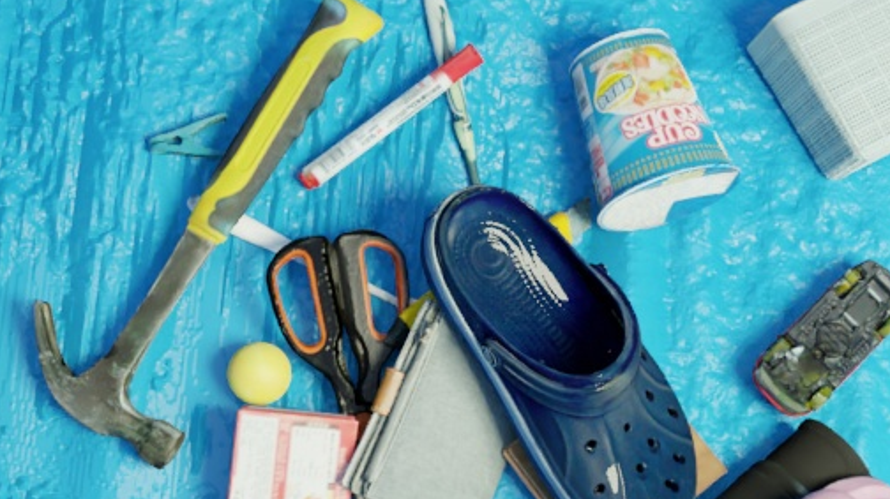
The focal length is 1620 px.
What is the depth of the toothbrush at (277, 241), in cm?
105.9
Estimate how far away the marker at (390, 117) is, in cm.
107.3
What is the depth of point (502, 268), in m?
1.045
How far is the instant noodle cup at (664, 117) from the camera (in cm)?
106.0
